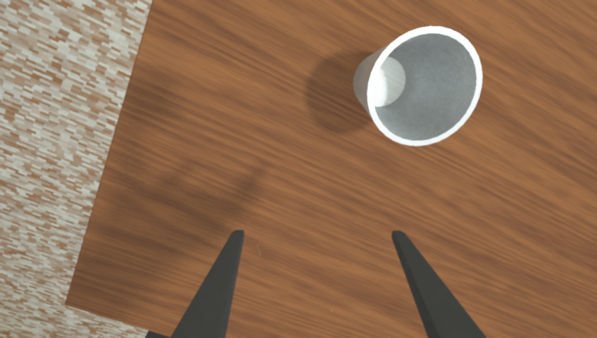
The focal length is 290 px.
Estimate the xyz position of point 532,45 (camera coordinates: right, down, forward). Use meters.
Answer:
(0.194, -0.102, 0.241)

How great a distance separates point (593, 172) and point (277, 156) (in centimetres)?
30.7

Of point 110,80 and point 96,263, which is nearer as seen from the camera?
point 96,263

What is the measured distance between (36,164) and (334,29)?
1.402m

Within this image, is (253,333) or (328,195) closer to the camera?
(328,195)

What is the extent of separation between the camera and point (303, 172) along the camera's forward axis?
272mm

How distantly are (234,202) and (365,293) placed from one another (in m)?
0.177

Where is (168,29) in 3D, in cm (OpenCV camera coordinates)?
(-10.1, -10.8, 22.8)

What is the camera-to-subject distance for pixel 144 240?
0.290m

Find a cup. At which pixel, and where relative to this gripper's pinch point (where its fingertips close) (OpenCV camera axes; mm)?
(420, 85), offset (85, -88, 112)

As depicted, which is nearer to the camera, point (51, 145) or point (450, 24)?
point (450, 24)

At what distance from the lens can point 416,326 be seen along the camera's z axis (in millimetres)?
342

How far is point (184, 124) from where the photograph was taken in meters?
0.253

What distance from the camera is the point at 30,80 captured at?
1043mm

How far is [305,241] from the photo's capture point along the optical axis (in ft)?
0.975

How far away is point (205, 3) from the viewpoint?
0.223 meters

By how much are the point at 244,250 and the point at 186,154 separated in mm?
112

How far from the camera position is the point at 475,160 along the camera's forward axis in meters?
0.274
